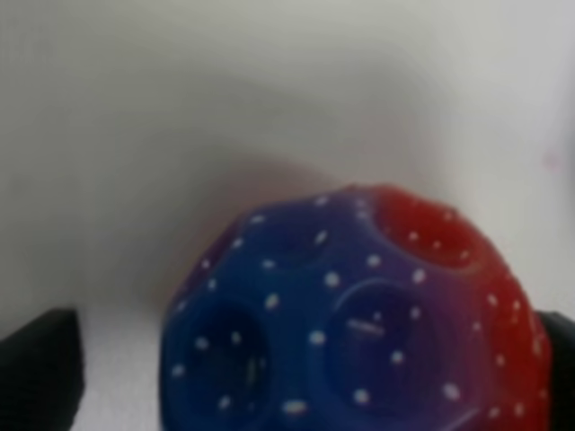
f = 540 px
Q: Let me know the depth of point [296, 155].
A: 11.9 cm or so.
